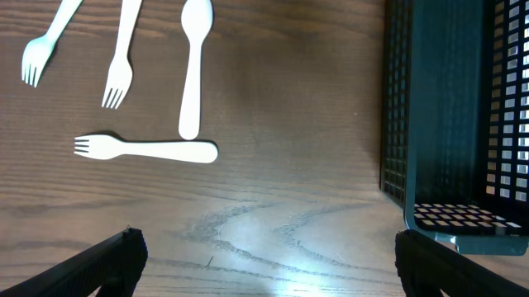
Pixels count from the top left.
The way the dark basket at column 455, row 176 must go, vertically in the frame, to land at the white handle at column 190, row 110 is up.
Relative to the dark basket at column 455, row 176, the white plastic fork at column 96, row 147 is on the left in the image.
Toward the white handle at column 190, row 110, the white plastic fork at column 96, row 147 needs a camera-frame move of 105 mm right, 40 mm up and 0 mm back.
